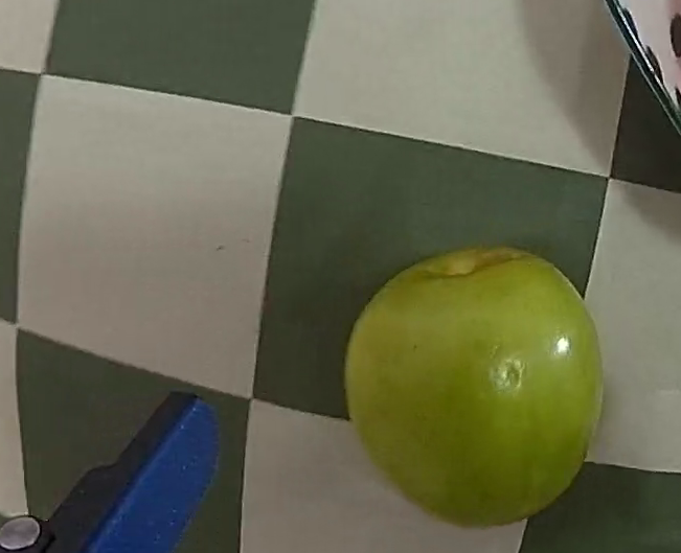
(1) How far away does point <274, 70> sit from the point where this was shot? (Unit: centimeters)
Solution: about 15.3 centimeters
(2) how far point <270, 342> from the green-and-cream chequered worktop at <138, 44>
(Unit: centimeters)
Solution: about 8.6 centimeters
(3) Camera-wise, the green-and-cream chequered worktop at <138, 44> or the round green apple at <475, 384>, which is closer?
Solution: the round green apple
(4) How far does point <119, 302> lie from the point of view of this shot? (Unit: centimeters)
Solution: about 17.2 centimeters
